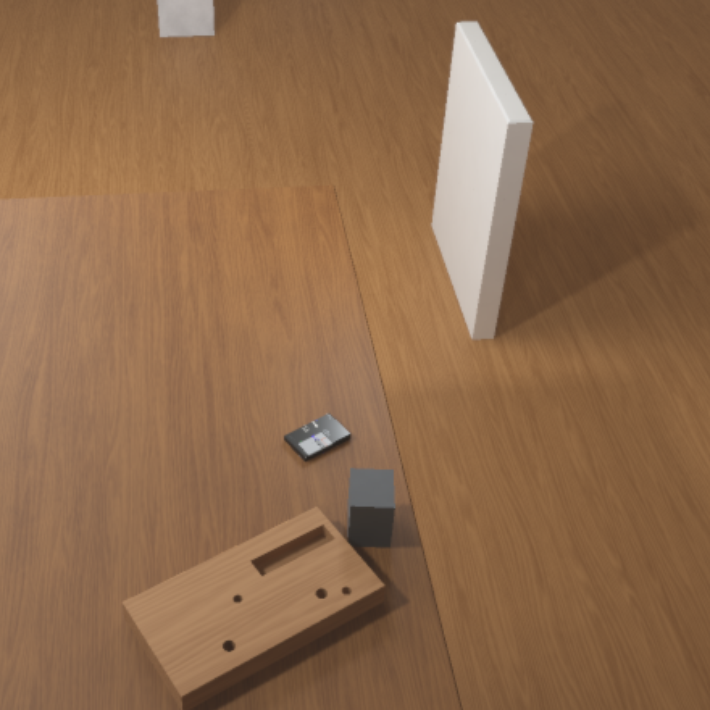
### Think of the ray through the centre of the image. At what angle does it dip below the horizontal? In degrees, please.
41

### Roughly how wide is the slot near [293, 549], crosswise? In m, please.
0.02

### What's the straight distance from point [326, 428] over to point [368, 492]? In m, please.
0.15

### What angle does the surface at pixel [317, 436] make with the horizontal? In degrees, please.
0

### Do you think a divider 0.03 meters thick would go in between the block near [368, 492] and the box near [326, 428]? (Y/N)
Y

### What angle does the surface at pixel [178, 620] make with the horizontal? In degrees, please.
0

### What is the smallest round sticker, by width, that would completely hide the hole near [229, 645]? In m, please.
0.01

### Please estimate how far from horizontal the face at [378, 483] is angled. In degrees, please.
0

